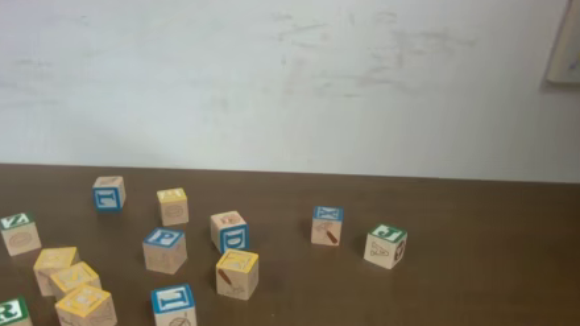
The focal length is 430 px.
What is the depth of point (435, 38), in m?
0.532
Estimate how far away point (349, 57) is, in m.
0.549
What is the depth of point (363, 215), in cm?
51.9
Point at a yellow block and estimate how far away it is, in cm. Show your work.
Location: (239, 260)
Opposite edges: (222, 257), (253, 263)
Span in pixels = sqrt((253 - 222)**2 + (263 - 257)**2) = 32 px
Physical span ~ 2.8 cm
Depth = focal length * physical span / span in pixels = 430 * 2.8 / 32 = 37.6 cm
